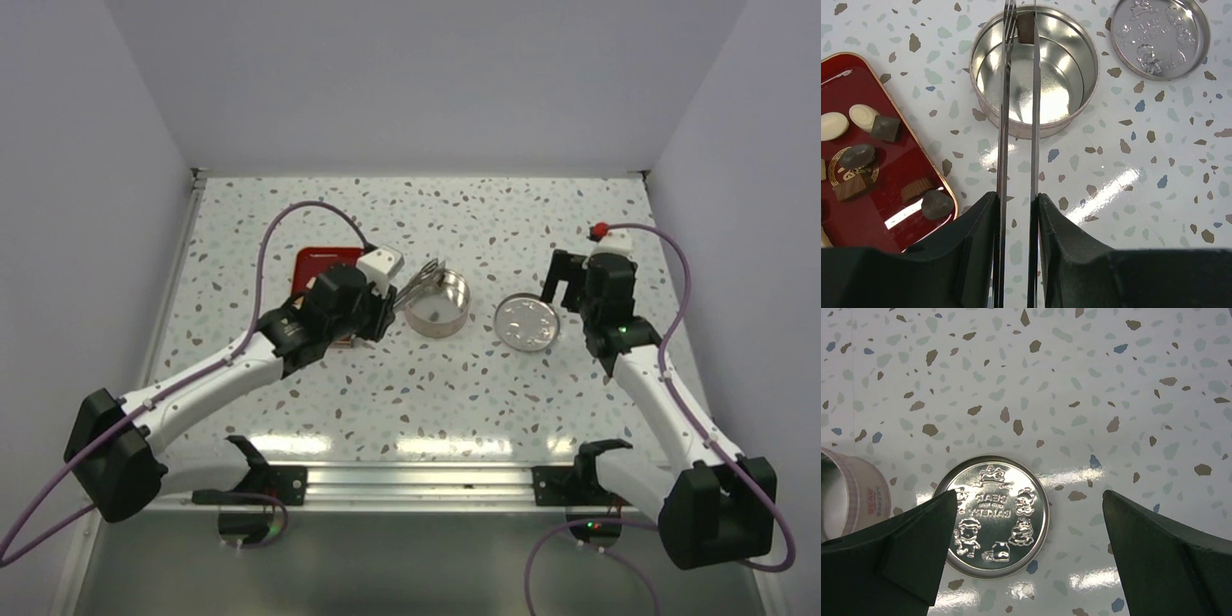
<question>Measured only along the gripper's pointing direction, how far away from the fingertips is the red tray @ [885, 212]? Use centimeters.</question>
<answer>Something like 6.1 centimetres.</answer>
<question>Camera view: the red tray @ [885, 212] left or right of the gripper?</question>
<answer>From what I can see, left.</answer>
